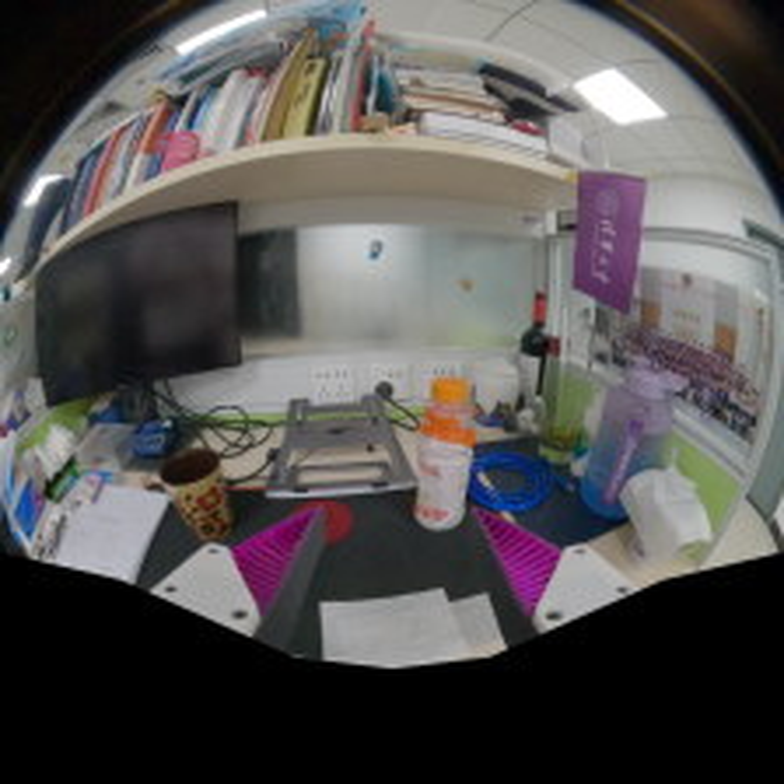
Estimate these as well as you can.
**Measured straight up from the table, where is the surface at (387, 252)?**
approx. 34.1 centimetres

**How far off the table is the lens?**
approx. 30.0 centimetres

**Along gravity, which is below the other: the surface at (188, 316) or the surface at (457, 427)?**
the surface at (457, 427)

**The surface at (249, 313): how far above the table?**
approx. 23.5 centimetres

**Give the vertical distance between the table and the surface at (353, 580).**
approx. 0.0 centimetres

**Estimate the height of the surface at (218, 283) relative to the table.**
approx. 30.7 centimetres

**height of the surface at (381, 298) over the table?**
approx. 24.8 centimetres

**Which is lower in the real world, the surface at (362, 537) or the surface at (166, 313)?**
the surface at (362, 537)

